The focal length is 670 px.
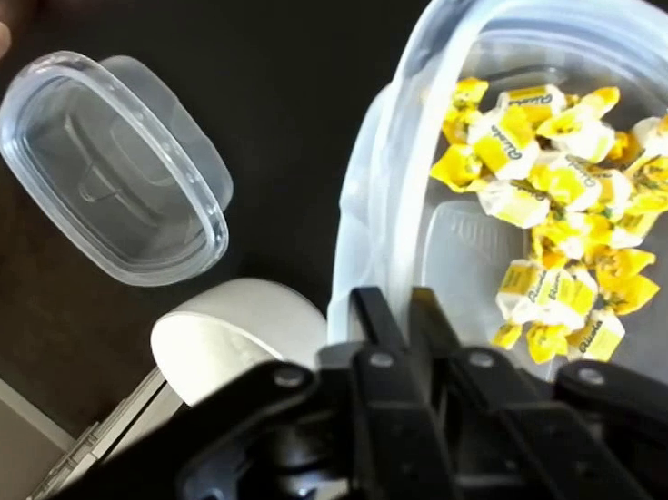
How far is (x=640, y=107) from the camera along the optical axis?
21.8cm

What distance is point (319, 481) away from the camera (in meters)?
0.12

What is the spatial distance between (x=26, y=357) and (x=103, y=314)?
39.08 inches

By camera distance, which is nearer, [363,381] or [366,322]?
[363,381]

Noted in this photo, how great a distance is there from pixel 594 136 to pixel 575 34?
0.03 m

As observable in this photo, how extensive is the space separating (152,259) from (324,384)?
461mm

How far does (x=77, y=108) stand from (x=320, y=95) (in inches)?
8.40

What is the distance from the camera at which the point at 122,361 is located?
2771 mm

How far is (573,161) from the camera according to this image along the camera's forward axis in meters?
0.21

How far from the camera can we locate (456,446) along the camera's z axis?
0.424 feet

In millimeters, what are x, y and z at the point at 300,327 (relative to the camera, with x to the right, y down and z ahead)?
(-28, 63, 539)

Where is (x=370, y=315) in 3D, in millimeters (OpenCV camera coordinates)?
(8, 15, 152)

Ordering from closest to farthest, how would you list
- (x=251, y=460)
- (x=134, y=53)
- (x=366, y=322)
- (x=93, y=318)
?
(x=251, y=460) → (x=366, y=322) → (x=134, y=53) → (x=93, y=318)

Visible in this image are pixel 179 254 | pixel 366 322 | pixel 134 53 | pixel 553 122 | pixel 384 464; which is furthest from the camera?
pixel 179 254

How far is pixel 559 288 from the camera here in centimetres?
21.4

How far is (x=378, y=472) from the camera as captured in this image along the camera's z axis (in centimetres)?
8.9

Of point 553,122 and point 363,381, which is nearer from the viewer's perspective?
point 363,381

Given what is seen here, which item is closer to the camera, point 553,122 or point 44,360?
point 553,122

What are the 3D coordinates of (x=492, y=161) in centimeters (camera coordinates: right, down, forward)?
(4.7, -2.7, 20.9)

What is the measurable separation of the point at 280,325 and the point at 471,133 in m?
0.34

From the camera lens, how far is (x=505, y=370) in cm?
12.7

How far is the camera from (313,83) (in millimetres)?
410

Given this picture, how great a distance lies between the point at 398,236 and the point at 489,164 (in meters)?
0.06
